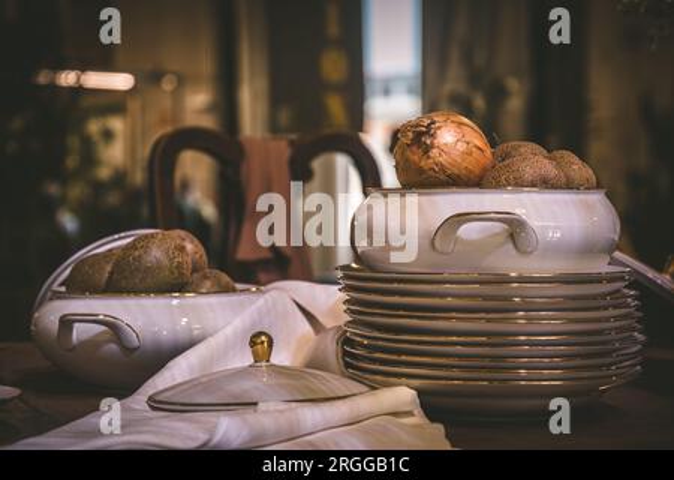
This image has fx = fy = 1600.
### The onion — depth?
1.37 m

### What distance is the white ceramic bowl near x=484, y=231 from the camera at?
1.35 m

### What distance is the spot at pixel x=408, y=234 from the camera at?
1.37 m

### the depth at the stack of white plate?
1.33 m

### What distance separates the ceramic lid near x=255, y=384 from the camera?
1.31 m

